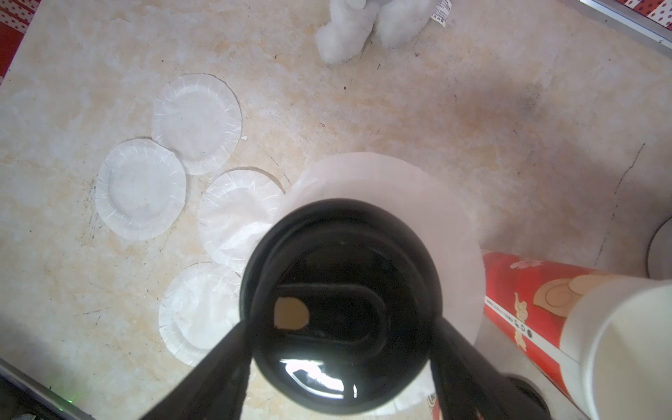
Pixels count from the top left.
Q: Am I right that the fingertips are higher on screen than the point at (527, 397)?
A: yes
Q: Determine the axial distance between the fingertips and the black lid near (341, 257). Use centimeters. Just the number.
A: 1.2
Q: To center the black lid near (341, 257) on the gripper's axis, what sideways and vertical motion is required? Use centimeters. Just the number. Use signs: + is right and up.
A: [0.1, 3.0]
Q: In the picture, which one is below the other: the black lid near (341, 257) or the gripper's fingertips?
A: the gripper's fingertips
